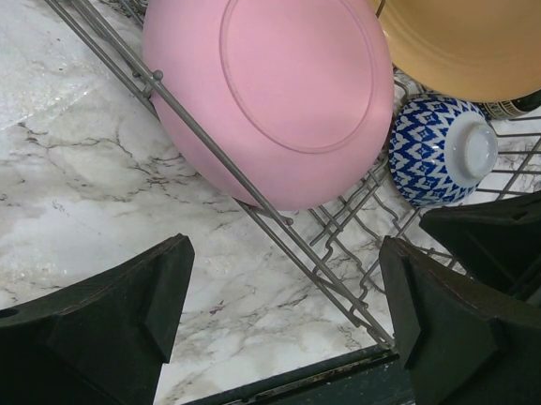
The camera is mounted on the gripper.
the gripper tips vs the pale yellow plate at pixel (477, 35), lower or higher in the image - lower
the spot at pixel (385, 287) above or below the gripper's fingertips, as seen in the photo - below
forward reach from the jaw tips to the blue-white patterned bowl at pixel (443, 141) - 0.16 metres
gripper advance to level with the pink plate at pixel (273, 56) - 0.14 metres
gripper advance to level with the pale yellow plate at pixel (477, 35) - 0.18 metres
